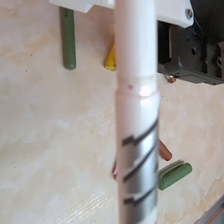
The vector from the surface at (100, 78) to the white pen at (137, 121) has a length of twenty-one centimetres.
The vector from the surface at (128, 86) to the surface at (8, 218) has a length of eighteen centimetres.
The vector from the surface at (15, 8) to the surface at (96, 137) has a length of twelve centimetres.
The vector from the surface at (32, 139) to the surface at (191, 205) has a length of twenty-three centimetres.
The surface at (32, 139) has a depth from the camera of twenty-one centimetres.
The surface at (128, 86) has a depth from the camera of five centimetres.
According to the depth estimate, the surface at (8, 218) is twenty centimetres from the camera.
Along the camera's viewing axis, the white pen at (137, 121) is five centimetres out.
